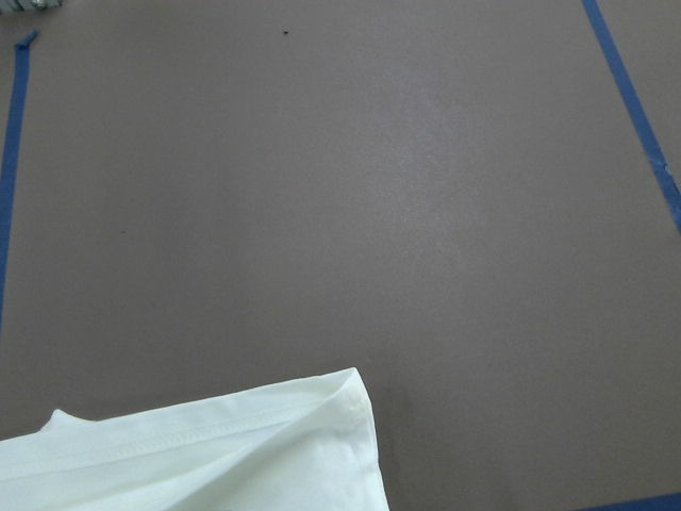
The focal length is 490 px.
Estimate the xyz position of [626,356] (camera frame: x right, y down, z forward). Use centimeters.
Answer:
(14.9, 5.4, 25.7)

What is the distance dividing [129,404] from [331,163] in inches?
6.97

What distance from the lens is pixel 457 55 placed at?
33.3 centimetres

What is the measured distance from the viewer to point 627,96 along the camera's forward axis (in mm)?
317

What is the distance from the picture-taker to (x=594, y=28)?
0.34 metres

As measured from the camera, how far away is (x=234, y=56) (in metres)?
0.34

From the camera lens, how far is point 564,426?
0.806ft

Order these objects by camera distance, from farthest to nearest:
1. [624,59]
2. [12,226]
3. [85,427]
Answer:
[624,59]
[12,226]
[85,427]

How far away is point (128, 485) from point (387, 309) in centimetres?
15.7

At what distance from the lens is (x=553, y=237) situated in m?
0.28

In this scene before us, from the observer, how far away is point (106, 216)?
297 mm

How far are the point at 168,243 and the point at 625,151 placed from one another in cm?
28.2

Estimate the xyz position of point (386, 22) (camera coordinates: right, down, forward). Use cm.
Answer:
(3.2, -16.2, 34.6)

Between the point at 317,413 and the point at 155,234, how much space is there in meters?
0.14

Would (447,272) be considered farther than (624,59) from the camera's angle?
No

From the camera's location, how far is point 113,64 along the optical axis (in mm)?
340

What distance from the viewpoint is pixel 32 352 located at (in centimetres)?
26.8

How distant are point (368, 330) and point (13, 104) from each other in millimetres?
283

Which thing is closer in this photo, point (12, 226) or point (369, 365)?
point (369, 365)

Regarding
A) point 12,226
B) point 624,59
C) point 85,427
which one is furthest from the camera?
point 624,59

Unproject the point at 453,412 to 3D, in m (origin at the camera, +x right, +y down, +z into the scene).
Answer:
(0.057, 0.081, 0.250)

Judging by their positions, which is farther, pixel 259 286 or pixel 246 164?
pixel 246 164

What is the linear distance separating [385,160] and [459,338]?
0.12 metres
